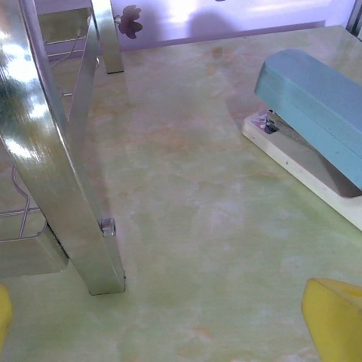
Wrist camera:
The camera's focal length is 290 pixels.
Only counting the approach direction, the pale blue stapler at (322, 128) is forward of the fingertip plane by 4.0 in.
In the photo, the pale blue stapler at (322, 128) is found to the right of the gripper.
